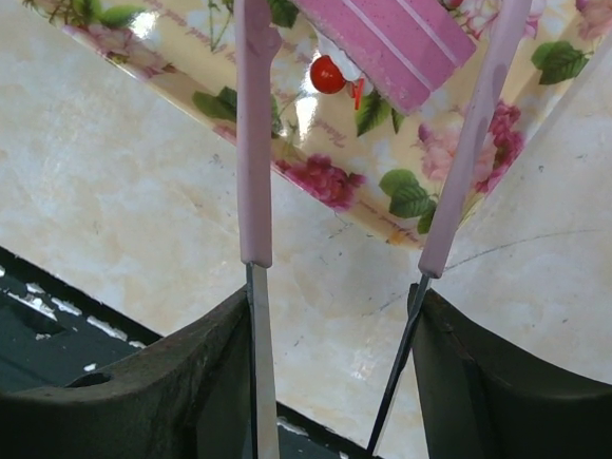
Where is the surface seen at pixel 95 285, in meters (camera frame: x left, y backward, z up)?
(0.096, -0.219, -0.026)

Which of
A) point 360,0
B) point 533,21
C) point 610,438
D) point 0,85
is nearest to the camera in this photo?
point 610,438

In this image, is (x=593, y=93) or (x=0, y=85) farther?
(x=0, y=85)

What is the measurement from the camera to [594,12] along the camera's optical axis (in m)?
0.163

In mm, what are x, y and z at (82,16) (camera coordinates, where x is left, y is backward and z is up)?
(86, -185, 83)

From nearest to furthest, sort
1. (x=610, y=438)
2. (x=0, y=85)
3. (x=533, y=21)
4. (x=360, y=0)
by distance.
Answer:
(x=610, y=438) < (x=360, y=0) < (x=533, y=21) < (x=0, y=85)

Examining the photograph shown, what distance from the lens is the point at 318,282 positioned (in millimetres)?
208

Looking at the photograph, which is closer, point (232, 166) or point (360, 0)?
point (360, 0)

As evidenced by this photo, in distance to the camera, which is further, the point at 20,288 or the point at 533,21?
the point at 20,288

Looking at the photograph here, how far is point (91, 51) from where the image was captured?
19.6 cm

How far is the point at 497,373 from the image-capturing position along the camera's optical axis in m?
0.074

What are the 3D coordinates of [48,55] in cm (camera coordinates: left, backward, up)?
(10.6, -19.8, 7.2)

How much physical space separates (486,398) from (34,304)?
0.709ft

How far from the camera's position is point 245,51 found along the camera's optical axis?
0.139 m

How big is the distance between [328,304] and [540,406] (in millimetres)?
160

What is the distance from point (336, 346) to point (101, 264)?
113 millimetres

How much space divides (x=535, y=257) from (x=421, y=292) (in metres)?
0.092

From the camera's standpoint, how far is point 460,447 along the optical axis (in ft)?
0.282

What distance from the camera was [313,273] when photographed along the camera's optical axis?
0.207 m

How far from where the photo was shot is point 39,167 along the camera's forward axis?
0.209 metres

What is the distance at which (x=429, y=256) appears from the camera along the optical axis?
0.124 metres

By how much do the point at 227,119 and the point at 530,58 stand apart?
0.406ft

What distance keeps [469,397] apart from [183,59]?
167 millimetres
